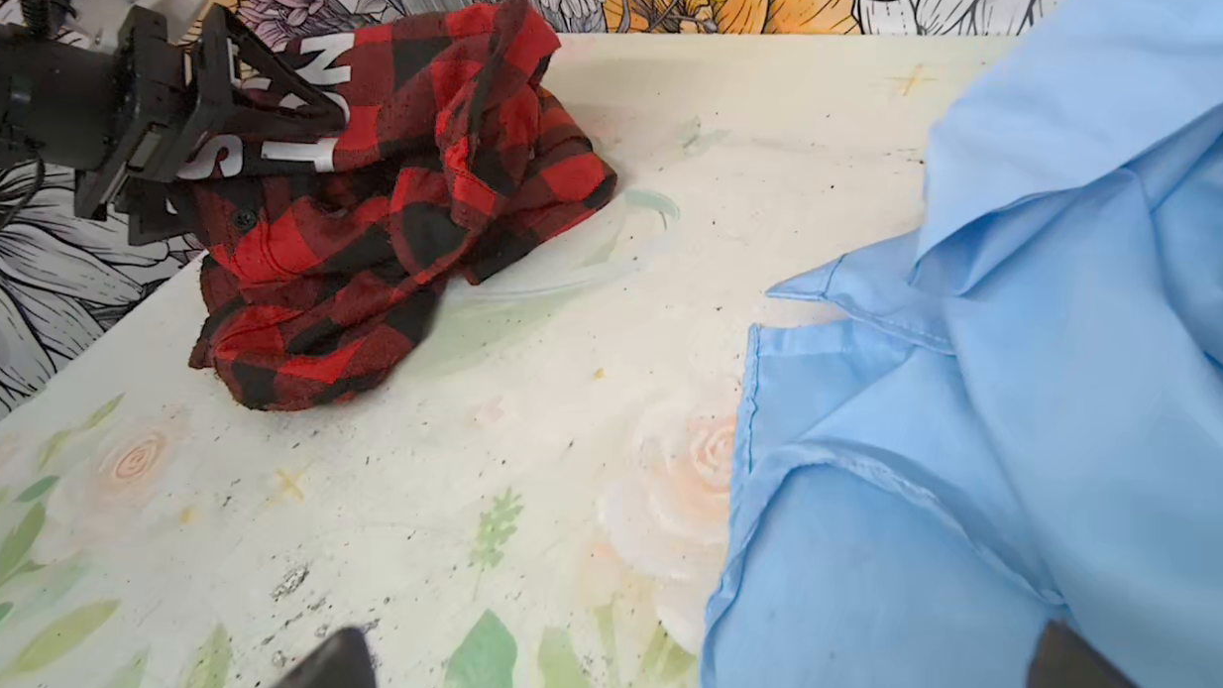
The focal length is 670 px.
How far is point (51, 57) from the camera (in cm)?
31.3
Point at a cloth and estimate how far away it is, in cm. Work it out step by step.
Pixel: (344, 225)
Edges: (209, 311), (556, 38)
Apparent size = √((556 − 209)² + (311 − 38)²) = 442 px
True size ≈ 25.6 cm
Distance = focal length × true size ÷ apparent size = 670 × 25.6 ÷ 442 = 38.8 cm
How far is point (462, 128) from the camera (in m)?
0.364
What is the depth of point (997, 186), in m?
0.211
